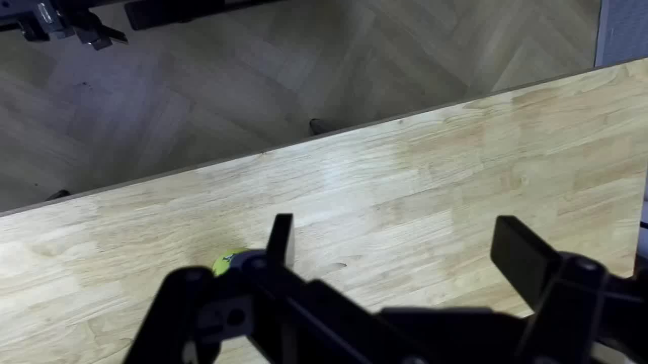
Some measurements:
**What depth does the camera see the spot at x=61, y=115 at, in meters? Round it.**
1.27 meters

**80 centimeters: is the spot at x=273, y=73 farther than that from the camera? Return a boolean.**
True

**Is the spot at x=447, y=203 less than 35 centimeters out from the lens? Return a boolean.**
False

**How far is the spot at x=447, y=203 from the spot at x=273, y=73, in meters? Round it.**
0.96 meters

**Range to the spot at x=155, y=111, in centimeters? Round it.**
134 centimeters

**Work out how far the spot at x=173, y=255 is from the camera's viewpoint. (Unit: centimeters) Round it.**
58 centimeters

